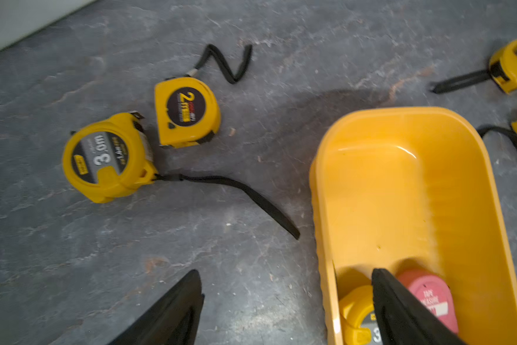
Q: What's the distance from the claw tips to the rounded yellow plastic tape measure located at (108,167)?
[A] 0.087 meters
[B] 0.308 meters
[C] 0.580 meters
[D] 0.163 meters
A: D
Q: Determine the left-right offset of the shallow yellow-orange plastic storage box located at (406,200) from the fingertips.
[A] 0.138 meters to the left
[B] 0.138 meters to the right
A: B
Q: Suppose you drive the end effector forward by 0.2 meters. Would you still come up short of the shallow yellow-orange plastic storage box?
[A] Yes
[B] No
A: B
